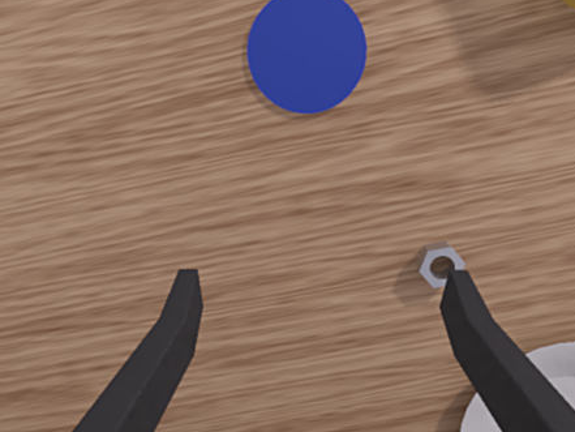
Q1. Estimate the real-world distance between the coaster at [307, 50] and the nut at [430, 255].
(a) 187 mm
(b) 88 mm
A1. a

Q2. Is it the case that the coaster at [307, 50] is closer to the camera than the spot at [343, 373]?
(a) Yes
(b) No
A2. a

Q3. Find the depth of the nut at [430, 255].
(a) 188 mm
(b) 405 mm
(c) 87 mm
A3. b

